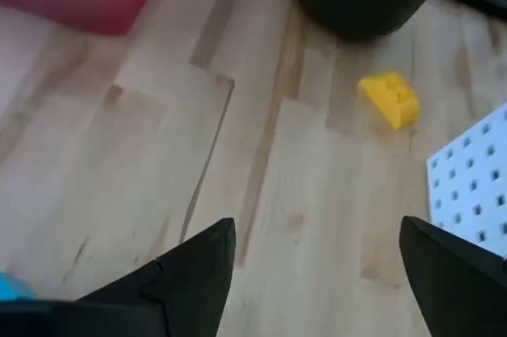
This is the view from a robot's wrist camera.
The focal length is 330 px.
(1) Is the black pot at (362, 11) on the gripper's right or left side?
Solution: Right.
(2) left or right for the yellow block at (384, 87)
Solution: Right.
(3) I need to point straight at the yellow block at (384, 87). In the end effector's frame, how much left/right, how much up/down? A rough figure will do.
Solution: 80 mm to the right, then 24 mm up.
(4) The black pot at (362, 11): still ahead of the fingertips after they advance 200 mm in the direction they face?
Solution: Yes.
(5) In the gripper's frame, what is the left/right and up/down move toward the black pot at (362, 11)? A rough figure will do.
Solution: 57 mm to the right, then 93 mm up.
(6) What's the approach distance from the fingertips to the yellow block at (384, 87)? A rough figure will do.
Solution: 234 mm.
